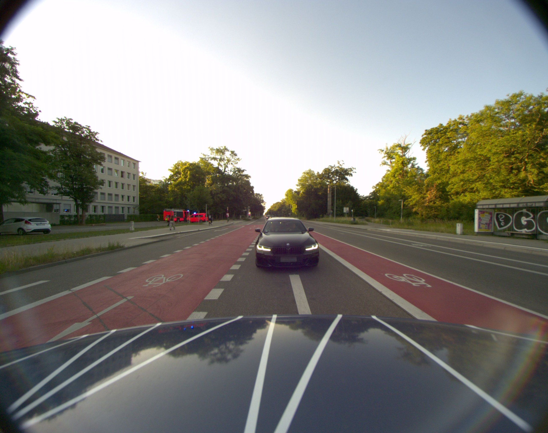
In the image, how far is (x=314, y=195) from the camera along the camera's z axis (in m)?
66.6

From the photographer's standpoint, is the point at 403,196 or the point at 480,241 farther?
the point at 403,196

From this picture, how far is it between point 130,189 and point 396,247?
214 feet

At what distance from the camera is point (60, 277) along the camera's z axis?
18.8 ft

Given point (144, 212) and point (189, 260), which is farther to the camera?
point (144, 212)

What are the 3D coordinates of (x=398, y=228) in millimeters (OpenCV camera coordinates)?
(15885, 1303, 24705)

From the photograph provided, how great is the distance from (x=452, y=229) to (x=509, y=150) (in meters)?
15.6

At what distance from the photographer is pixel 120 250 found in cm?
952

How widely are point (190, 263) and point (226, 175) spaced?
48.7 meters

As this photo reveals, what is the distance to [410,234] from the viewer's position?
54.6 feet

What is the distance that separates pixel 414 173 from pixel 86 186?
65497mm

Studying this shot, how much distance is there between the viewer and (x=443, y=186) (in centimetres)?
3024

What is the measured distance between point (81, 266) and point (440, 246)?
17.2 m

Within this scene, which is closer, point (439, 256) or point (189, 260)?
point (189, 260)

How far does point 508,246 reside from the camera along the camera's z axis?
1048 centimetres

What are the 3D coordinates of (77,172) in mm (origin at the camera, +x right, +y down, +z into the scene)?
(-31520, -7379, 30626)

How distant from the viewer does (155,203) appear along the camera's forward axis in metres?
54.8

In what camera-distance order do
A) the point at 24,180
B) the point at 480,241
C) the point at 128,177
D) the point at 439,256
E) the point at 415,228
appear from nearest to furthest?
1. the point at 439,256
2. the point at 480,241
3. the point at 24,180
4. the point at 415,228
5. the point at 128,177

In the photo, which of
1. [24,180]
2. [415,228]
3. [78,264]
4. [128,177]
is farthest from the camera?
[128,177]

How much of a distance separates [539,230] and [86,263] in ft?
86.0

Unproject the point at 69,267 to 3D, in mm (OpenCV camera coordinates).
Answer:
(-7236, 1730, 6757)

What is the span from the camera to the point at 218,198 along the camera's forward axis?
168 feet

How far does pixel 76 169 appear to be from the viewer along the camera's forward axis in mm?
29177
